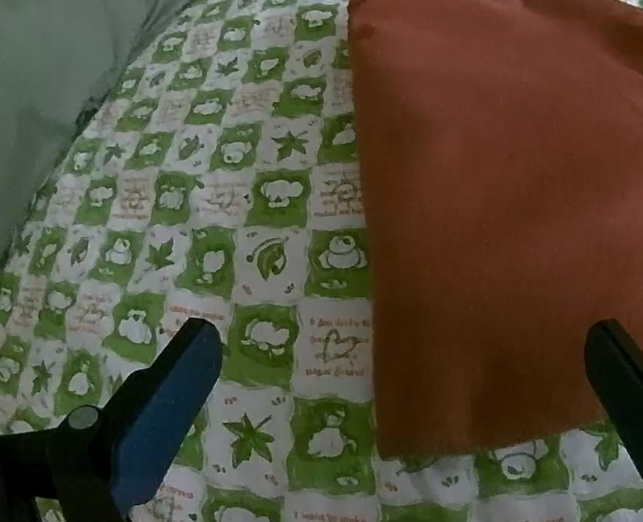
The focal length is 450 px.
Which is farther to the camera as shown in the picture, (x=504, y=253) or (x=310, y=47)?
(x=310, y=47)

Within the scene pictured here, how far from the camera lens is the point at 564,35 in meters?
0.241

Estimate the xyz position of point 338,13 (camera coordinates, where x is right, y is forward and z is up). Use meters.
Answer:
(0.008, 0.354, 0.218)

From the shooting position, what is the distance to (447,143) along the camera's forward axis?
0.672ft

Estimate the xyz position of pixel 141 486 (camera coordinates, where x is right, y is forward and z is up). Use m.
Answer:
(-0.037, 0.075, -0.045)

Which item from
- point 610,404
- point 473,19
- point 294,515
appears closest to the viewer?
point 610,404

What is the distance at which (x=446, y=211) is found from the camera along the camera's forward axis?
18.6 cm

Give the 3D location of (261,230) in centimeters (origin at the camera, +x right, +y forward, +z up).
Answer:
(-3.5, 26.2, 1.7)

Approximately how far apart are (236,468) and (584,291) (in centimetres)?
17.1

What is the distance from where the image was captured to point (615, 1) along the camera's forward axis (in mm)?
233

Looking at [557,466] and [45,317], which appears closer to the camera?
[557,466]

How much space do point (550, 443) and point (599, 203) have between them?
0.109 metres

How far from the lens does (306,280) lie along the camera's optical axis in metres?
0.236

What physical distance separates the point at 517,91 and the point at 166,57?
34.5 centimetres

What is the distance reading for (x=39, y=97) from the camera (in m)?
0.320

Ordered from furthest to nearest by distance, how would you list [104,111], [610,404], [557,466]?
[104,111] → [557,466] → [610,404]

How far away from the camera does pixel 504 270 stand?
168 mm

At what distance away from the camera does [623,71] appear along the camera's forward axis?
20.9 cm

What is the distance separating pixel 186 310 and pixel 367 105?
0.155 m

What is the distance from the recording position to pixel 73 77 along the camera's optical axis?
34.8 centimetres

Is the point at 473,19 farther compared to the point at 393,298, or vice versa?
the point at 473,19

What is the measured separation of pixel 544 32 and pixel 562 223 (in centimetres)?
16.4

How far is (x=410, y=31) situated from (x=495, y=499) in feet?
0.897
